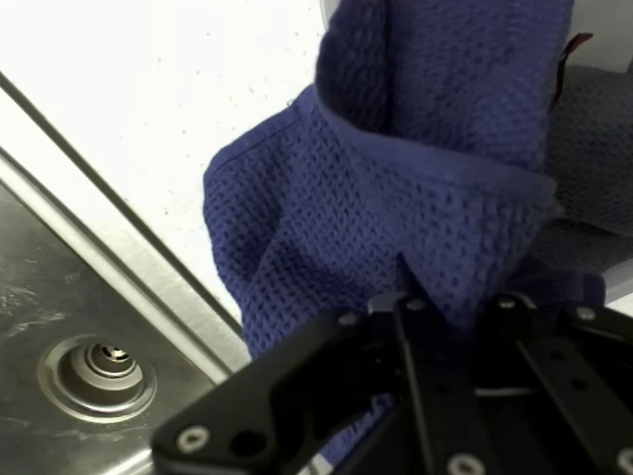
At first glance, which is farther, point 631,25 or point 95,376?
point 95,376

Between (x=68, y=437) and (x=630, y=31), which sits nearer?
(x=630, y=31)

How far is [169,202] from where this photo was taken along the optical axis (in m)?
0.310

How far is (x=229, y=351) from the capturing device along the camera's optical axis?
36.1 cm

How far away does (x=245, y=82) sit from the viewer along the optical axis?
0.281 m

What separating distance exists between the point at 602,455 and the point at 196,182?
0.890 ft

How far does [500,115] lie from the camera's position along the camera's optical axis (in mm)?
134

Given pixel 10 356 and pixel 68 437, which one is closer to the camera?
pixel 10 356

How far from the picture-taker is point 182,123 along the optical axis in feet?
0.949

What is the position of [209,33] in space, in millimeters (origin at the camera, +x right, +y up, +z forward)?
(-59, 113, 269)

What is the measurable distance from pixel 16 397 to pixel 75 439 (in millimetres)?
81

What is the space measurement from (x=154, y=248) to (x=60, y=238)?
5.9cm

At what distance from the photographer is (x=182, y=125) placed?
0.950ft

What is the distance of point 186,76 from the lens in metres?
0.278

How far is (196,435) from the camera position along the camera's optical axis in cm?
8.6

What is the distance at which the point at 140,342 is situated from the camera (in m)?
0.518

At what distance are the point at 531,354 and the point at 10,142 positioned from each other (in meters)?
0.304

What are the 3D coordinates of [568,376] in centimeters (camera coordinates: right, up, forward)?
(4.8, -2.6, 8.9)

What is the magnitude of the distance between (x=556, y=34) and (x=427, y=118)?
0.042m

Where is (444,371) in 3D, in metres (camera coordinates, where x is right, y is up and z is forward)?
(0.025, -0.026, 0.091)

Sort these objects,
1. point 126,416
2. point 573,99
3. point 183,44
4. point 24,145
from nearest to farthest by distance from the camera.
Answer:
point 573,99 < point 183,44 < point 24,145 < point 126,416

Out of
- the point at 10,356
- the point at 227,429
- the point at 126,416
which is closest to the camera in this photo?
the point at 227,429

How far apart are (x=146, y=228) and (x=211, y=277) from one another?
53mm
